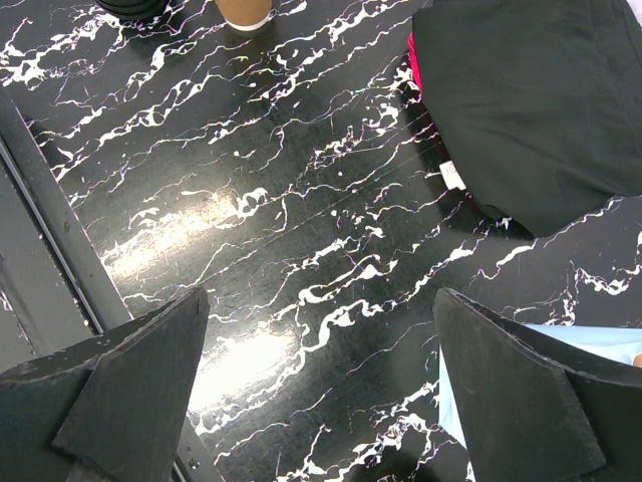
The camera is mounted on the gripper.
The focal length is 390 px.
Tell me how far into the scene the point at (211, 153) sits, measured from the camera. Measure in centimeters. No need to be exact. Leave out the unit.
47

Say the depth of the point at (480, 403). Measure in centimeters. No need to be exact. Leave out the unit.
11

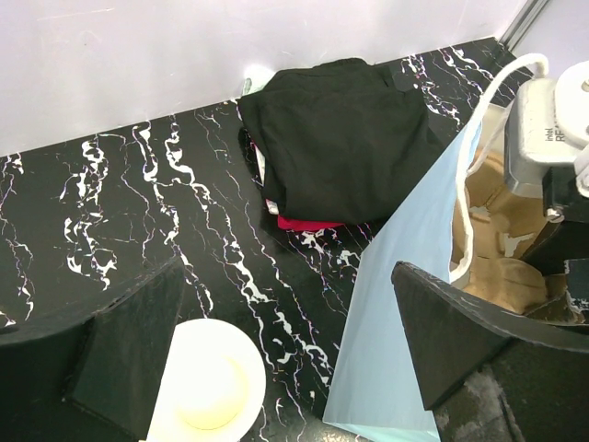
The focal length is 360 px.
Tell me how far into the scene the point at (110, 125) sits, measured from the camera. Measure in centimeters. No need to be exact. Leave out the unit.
52

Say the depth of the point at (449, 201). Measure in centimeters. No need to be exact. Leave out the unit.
21

